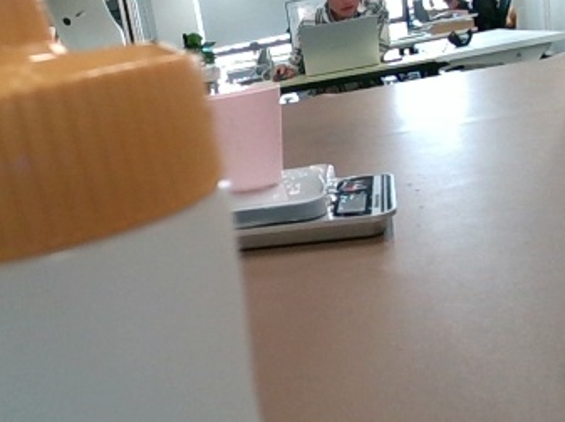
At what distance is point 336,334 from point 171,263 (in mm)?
290

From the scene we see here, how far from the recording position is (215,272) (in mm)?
82

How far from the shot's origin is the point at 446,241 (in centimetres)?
47.9

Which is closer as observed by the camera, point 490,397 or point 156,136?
point 156,136

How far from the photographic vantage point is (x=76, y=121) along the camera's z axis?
0.226ft

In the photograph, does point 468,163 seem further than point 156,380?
Yes

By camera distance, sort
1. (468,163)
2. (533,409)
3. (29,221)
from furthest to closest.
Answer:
1. (468,163)
2. (533,409)
3. (29,221)

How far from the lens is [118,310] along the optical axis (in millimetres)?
71

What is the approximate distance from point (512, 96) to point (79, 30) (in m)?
0.744

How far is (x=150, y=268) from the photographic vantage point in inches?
2.86

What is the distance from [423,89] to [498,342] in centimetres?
122.3

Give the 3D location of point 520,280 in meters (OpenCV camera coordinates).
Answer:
(0.137, 0.041, 0.394)

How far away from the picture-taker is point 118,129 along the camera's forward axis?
7.2 centimetres

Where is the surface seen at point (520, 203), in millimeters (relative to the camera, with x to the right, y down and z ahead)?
(187, -6, 539)

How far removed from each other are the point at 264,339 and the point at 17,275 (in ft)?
0.995

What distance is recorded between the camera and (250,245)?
0.523 metres

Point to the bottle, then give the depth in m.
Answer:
(77,384), 0.071 m

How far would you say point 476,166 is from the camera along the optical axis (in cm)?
68.3
